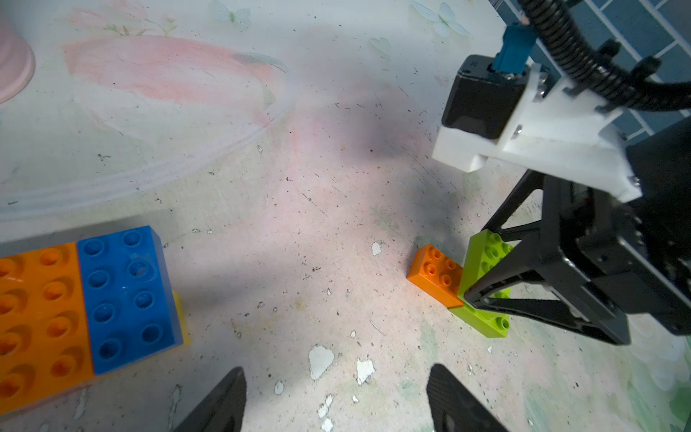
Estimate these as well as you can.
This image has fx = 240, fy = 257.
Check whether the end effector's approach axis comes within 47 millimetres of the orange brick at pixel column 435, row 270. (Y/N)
N.

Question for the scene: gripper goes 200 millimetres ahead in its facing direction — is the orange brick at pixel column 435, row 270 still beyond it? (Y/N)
N.

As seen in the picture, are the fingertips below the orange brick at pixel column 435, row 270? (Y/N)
Y.

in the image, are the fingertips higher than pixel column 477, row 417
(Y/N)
Y.

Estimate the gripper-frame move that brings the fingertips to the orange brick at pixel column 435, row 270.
83 millimetres right / 34 millimetres down / 107 millimetres forward.

